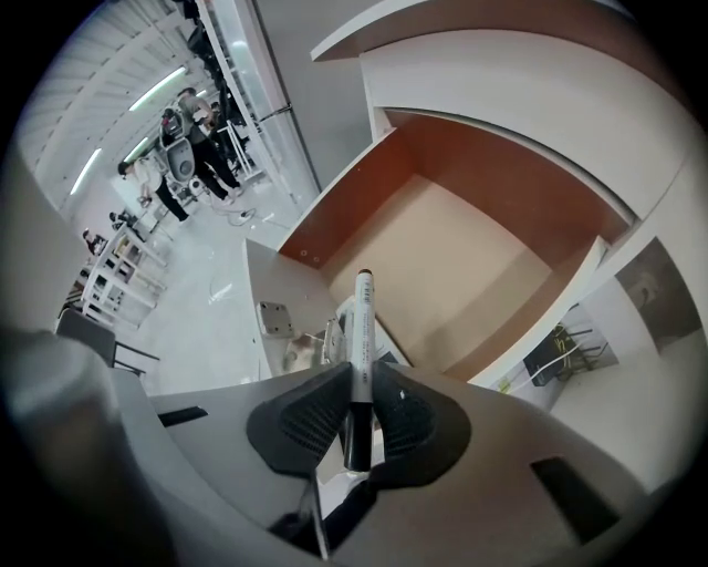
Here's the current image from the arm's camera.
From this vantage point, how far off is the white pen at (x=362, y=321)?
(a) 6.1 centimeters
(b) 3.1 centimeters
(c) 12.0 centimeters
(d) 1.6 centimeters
c
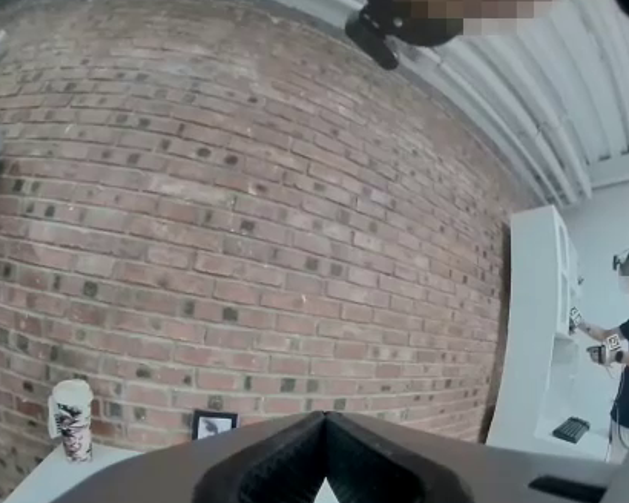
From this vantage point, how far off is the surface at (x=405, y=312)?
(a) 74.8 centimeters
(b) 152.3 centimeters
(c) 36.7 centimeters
a
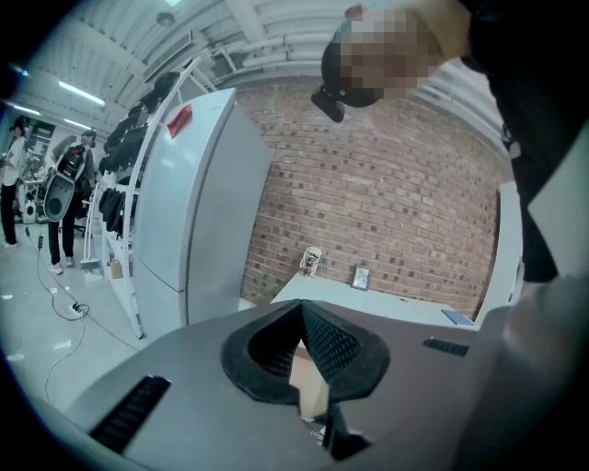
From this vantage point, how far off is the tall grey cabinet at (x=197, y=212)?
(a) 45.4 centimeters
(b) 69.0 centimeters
a
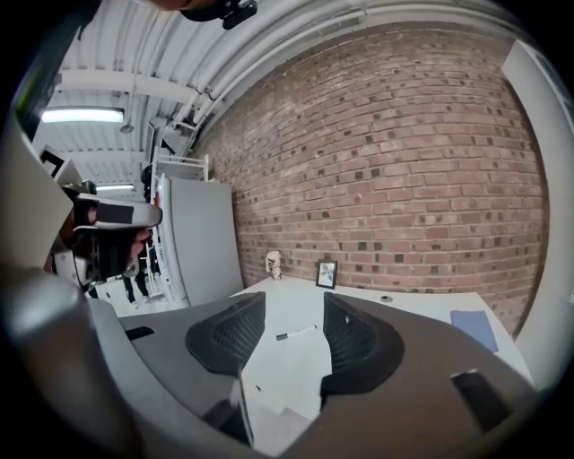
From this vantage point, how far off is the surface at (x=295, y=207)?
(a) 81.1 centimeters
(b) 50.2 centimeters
a
